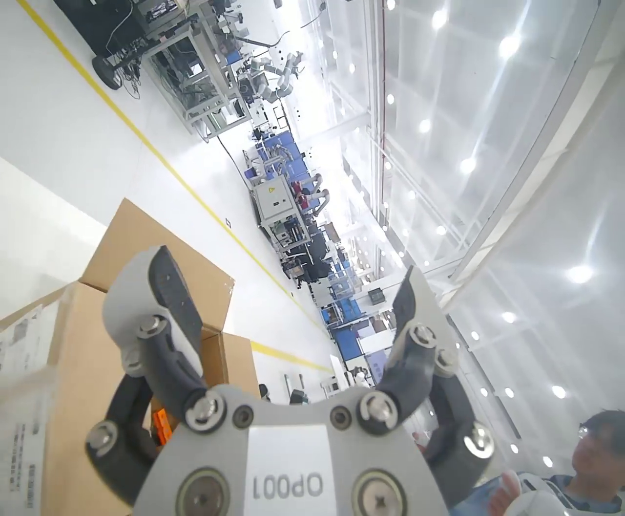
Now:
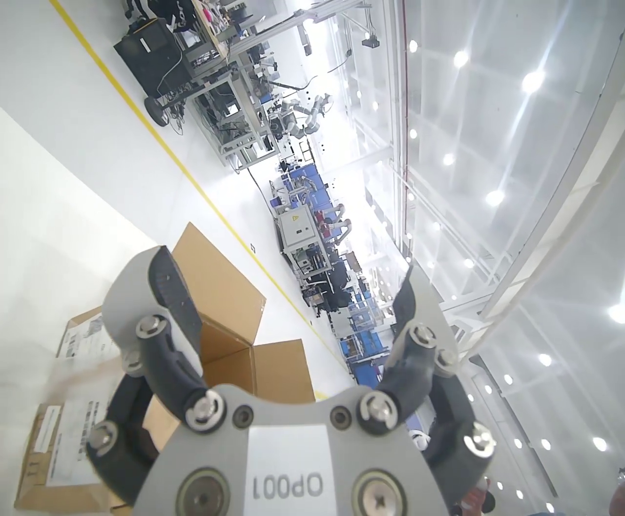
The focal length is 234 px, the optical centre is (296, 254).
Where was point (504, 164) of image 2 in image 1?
[478, 131]
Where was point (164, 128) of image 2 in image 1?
[117, 91]
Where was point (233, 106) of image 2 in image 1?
[197, 66]
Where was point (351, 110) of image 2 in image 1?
[327, 72]
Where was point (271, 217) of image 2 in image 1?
[246, 189]
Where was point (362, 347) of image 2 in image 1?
[342, 313]
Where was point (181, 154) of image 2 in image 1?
[139, 121]
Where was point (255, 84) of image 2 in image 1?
[220, 40]
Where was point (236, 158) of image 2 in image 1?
[203, 124]
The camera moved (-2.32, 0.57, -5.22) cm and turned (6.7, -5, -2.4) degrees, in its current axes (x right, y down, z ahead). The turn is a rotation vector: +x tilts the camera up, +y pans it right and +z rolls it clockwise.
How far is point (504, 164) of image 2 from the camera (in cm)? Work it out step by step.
Same point in image 1: (478, 131)
Lens distortion: too large to triangulate
Depth ≈ 330.5 cm
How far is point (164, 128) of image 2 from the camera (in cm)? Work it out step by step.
Same point in image 1: (117, 91)
Lens distortion: too large to triangulate
Depth ≈ 210.9 cm
